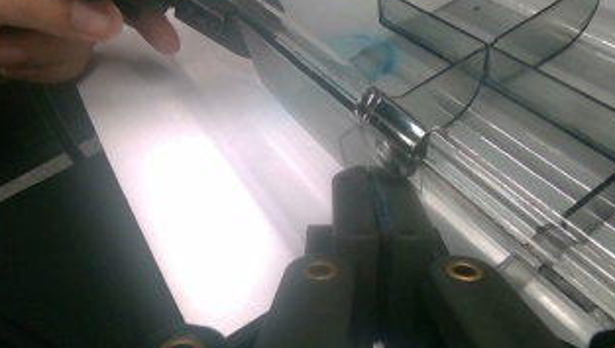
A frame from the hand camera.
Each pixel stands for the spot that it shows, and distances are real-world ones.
Q: Checking: how far is pixel (57, 6) from pixel (547, 16)?
A: 179 mm.
Q: Locate the shiny latch knob and estimate the distance from the camera (millimeters).
A: (395, 130), 87 mm
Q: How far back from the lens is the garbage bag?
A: I can't tell, because I don't see any garbage bag.
